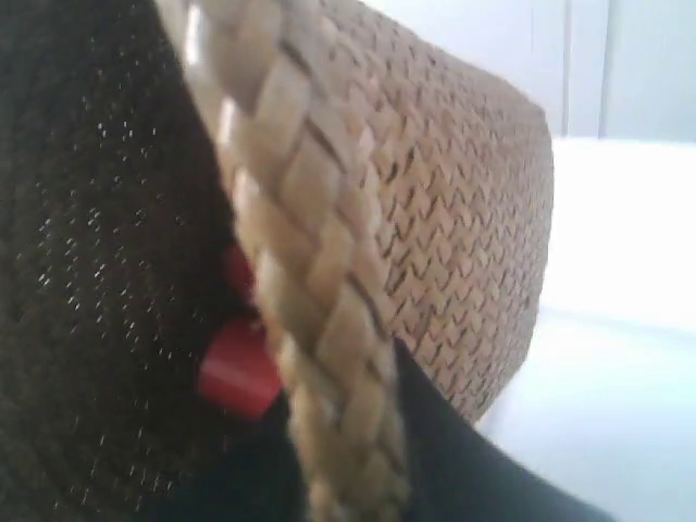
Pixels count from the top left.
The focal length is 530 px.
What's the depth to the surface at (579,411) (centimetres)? 38.1cm
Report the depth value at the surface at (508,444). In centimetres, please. 37.1cm
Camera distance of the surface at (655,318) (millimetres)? 431mm
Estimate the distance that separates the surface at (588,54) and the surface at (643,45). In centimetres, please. 6.1cm
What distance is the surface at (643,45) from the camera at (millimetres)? 593mm
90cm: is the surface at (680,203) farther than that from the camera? Nope
